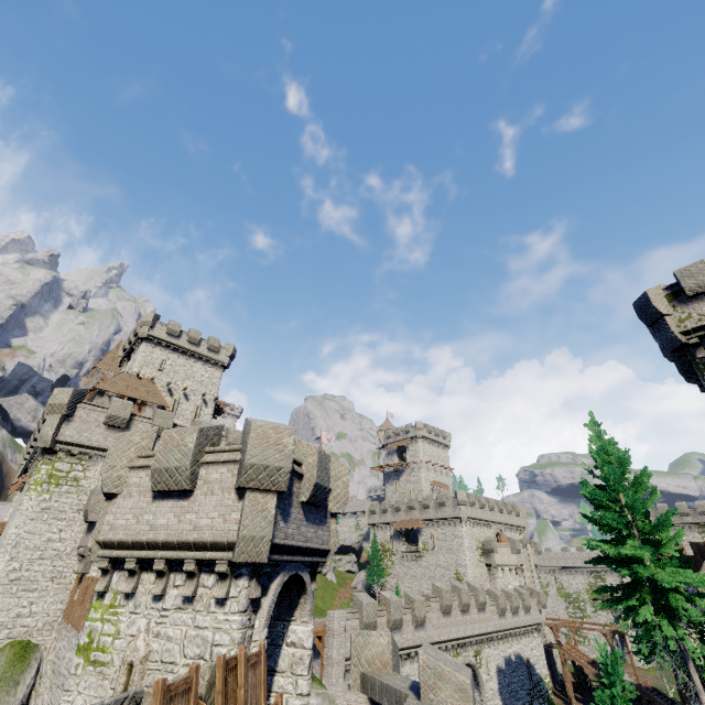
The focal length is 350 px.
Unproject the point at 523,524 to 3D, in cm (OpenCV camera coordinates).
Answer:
(3090, 3110, 6359)

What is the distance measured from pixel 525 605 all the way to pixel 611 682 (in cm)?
3924

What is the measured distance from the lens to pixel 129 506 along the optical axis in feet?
35.3

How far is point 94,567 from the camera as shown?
796 inches

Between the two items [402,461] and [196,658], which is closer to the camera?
[196,658]

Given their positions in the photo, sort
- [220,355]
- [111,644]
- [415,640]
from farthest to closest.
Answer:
1. [220,355]
2. [415,640]
3. [111,644]

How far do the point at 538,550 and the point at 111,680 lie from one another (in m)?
62.4

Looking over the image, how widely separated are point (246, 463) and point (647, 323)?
23.9 m

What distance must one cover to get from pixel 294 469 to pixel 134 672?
6.04 m

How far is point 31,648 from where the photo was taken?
61.9ft

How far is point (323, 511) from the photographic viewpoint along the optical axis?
13383 mm

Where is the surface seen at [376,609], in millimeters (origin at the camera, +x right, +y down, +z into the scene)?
(1777, 19303, 26453)

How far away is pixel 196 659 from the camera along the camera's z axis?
28.2 feet

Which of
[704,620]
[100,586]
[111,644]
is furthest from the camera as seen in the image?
[704,620]

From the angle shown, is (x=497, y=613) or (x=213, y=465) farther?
(x=497, y=613)

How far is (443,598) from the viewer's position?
104ft

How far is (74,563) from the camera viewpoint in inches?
842

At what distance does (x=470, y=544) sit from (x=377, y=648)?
47.1 meters

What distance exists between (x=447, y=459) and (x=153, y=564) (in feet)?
234

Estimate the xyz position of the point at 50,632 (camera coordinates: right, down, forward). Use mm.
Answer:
(-16888, 15658, 19688)

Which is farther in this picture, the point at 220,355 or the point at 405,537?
the point at 405,537

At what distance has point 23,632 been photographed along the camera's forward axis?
62.5ft

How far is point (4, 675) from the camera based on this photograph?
1716cm
